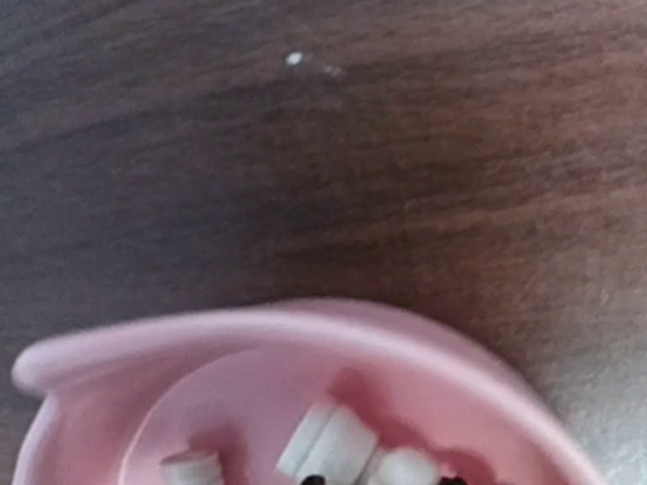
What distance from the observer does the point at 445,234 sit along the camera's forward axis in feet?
0.39

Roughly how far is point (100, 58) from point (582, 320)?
133 millimetres

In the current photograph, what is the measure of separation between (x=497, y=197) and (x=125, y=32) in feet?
0.33

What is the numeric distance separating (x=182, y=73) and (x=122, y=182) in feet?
0.10

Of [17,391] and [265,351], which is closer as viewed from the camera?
[265,351]

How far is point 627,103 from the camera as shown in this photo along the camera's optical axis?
10.8 centimetres

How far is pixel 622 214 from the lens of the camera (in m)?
0.11

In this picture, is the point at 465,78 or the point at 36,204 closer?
the point at 465,78

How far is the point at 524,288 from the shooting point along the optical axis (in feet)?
0.38

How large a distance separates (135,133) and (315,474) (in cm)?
8.9

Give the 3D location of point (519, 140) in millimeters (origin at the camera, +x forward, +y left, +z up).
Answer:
(114, -41, 21)

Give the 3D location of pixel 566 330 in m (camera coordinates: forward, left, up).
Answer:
(0.113, -0.052, -0.020)

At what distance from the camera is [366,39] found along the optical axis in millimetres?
120

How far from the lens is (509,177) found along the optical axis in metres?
0.12

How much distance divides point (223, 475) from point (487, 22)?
4.66 inches

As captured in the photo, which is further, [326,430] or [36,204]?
[36,204]

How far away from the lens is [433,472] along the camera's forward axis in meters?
0.09

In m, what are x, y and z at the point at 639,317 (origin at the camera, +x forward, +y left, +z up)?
(0.110, -0.068, -0.017)

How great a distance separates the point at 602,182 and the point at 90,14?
134 millimetres

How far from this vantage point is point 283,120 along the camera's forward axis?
0.409 ft

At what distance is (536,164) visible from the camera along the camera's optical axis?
113 millimetres
